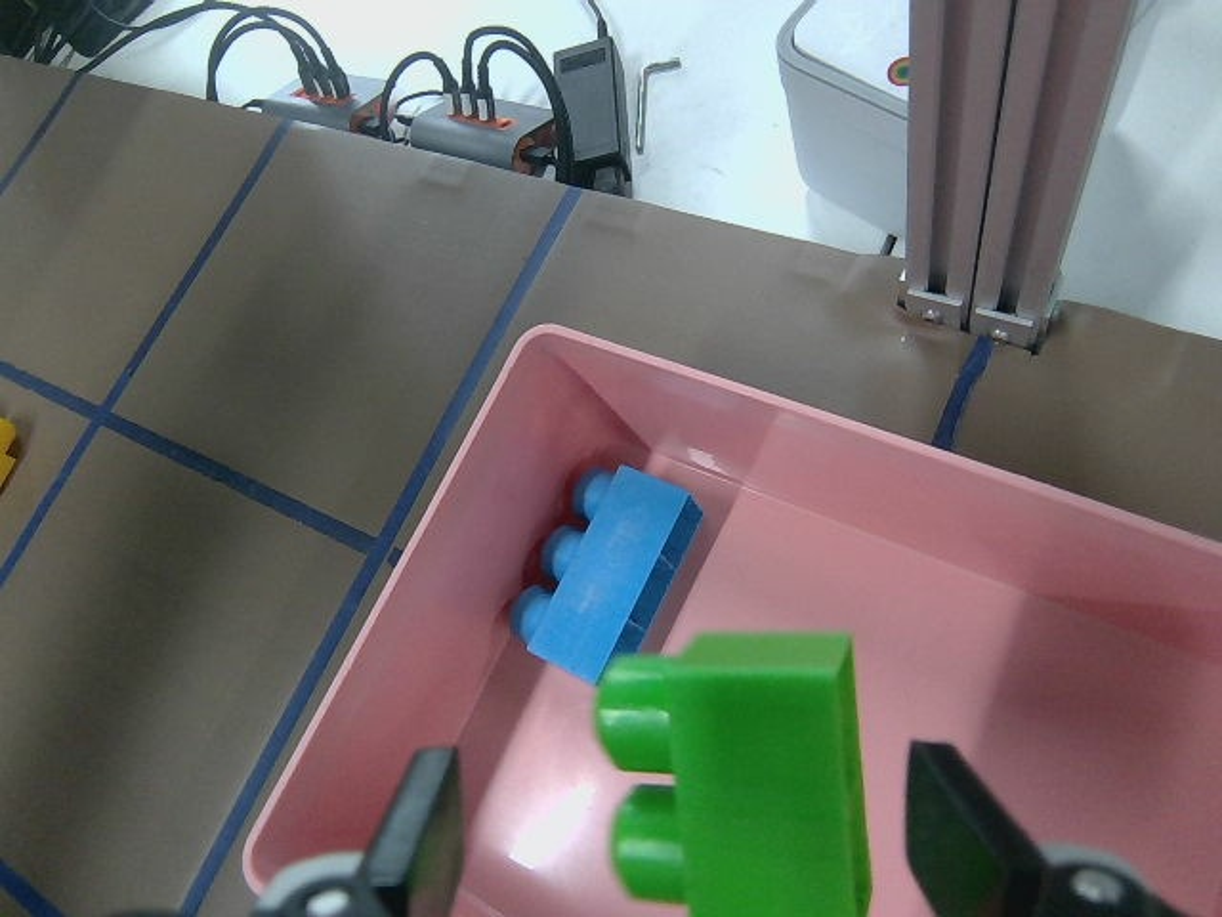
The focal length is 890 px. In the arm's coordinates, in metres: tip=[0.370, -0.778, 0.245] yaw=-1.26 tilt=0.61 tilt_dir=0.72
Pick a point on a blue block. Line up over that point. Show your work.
Blue block: at (613, 568)
Where the gripper would land: (680, 778)
Offset right in the image ≈ -0.069 m
Offset up in the image ≈ 0.109 m
Image right, in the arm's axes = (cos(yaw), sin(yaw)) = (cos(-1.26), sin(-1.26)) = (0.306, -0.952)
Image up, in the arm's axes = (-sin(yaw), cos(yaw)) = (0.952, 0.306)
Move = offset right × image right + offset up × image up = -0.069 × (0.306, -0.952) + 0.109 × (0.952, 0.306) = (0.083, 0.099) m
New position = tip + move = (0.370, -0.778) + (0.083, 0.099) = (0.453, -0.679) m
Length of the move = √(0.083² + 0.099²) = 0.129 m
Already lined up (within 0.02 m)? 0.129 ≥ 0.02, so no
